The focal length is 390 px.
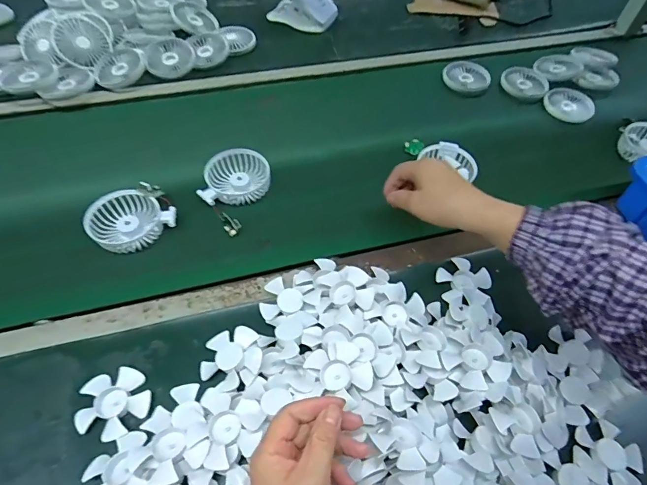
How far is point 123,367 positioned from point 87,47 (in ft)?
2.060

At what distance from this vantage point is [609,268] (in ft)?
1.023

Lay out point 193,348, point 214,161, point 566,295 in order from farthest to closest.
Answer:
point 214,161, point 193,348, point 566,295

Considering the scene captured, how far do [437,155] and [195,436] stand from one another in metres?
0.518

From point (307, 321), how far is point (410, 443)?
16.9 cm

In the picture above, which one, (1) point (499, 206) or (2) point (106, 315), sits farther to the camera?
(2) point (106, 315)

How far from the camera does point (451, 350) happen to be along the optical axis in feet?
1.349

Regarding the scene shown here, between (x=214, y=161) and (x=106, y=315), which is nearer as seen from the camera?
(x=106, y=315)

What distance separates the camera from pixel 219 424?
38.0cm

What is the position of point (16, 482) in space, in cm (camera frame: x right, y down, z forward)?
(-28.9, 22.9, 37.7)

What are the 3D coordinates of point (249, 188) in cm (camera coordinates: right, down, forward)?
(-10.6, -7.6, 59.4)

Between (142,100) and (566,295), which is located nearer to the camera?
(566,295)

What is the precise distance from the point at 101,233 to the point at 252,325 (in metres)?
0.247

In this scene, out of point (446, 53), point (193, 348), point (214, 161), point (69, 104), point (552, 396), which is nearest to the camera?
point (552, 396)

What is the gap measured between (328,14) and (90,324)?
0.773 m

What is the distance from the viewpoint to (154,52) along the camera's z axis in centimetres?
78.8

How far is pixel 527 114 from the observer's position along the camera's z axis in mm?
773

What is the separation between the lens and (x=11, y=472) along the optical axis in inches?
15.03

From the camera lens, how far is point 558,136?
29.46 inches

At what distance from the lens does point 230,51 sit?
2.678 ft

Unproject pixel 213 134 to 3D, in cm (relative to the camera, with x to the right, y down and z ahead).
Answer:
(-20.6, -20.3, 78.9)

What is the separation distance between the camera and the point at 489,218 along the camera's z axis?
15.15 inches

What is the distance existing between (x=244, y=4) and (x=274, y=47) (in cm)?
19.6
